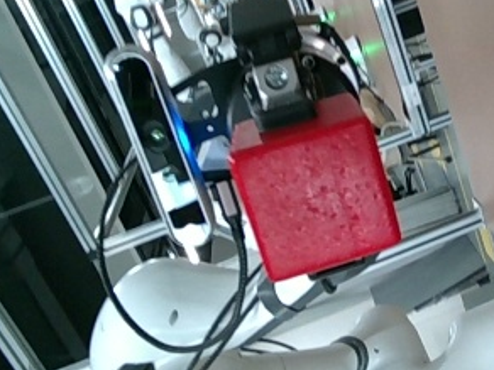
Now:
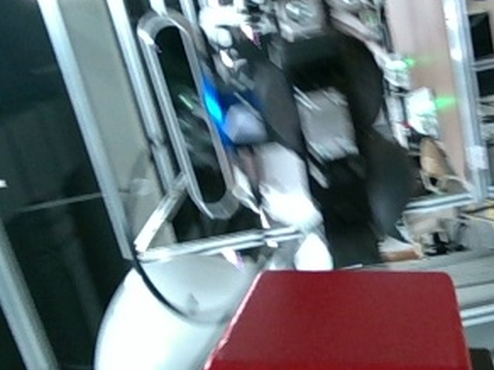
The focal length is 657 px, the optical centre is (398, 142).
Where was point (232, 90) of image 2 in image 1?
moved
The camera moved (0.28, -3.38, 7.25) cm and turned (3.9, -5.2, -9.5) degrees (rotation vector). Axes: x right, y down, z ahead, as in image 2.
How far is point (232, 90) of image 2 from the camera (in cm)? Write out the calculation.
In image 1: it moved, so can't triangulate
Estimated depth ≈ 32.5 cm
